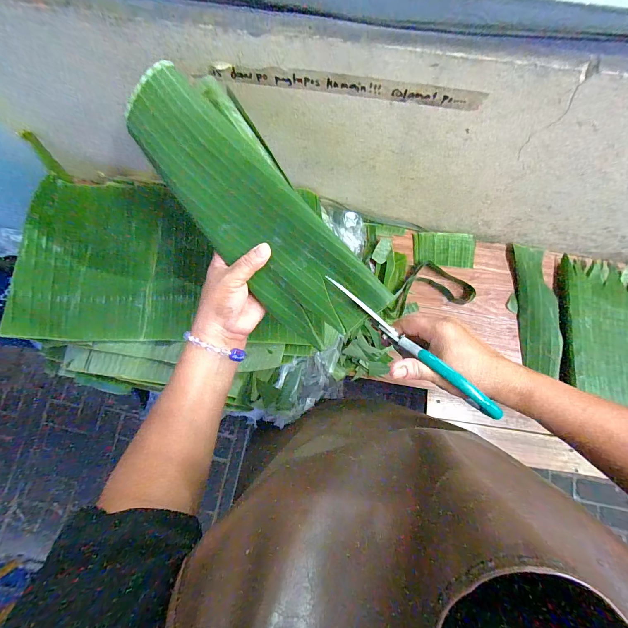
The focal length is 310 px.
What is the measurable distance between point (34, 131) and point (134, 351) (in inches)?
16.62

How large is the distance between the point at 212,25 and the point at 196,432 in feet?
1.389

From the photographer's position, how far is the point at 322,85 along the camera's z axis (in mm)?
357

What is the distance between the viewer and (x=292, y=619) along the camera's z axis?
0.481 ft

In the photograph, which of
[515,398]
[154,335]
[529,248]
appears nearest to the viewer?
[515,398]

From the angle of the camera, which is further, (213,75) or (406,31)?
(213,75)

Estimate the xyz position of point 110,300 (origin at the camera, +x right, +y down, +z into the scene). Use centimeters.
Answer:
(-34.5, -2.4, 51.9)

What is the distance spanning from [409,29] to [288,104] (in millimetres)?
159

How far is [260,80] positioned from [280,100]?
3.4cm

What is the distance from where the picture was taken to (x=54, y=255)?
0.506m

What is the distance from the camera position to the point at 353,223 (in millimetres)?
591

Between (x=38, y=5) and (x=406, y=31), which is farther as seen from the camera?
(x=38, y=5)

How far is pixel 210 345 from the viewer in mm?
325

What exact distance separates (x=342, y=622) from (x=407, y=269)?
1.766 ft

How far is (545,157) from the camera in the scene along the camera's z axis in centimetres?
40.0

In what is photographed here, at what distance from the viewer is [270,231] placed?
1.084 feet

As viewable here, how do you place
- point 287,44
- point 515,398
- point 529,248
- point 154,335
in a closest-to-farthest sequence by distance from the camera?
point 515,398 < point 287,44 < point 154,335 < point 529,248

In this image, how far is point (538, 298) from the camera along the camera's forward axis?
0.569 metres

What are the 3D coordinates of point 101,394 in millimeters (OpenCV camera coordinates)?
(-369, 140, 531)

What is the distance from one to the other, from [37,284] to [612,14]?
0.760m

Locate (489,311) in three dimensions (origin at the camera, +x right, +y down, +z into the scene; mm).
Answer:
(336, -4, 586)

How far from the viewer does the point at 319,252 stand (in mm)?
323

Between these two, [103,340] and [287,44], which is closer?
[287,44]
